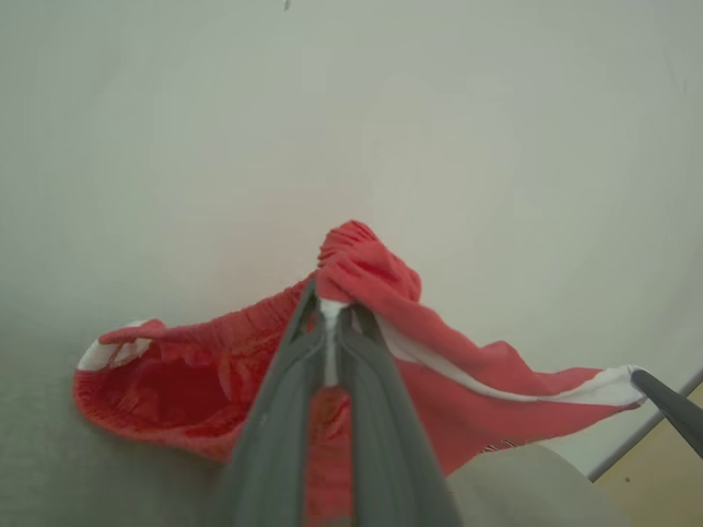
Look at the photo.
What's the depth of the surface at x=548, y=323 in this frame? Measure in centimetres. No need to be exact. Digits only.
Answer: 59
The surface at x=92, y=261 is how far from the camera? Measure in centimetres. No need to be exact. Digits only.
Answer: 28
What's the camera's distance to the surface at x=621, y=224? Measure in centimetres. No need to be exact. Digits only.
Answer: 54
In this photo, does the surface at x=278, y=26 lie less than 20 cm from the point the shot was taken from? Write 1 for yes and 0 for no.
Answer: 0
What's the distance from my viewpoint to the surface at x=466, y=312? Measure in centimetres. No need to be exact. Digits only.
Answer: 50
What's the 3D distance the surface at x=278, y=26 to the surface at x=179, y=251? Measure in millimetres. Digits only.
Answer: 200
